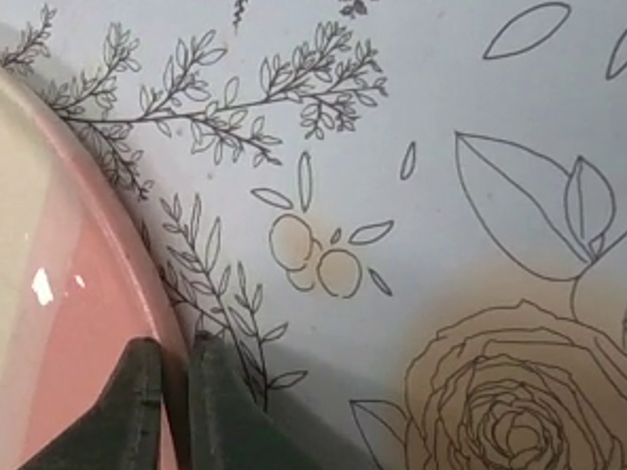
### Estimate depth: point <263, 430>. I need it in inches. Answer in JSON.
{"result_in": 3.9}

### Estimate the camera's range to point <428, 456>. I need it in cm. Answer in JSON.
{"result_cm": 13.2}

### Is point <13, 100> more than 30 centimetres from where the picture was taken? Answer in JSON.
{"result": false}

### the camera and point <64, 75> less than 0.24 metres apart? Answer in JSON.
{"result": true}

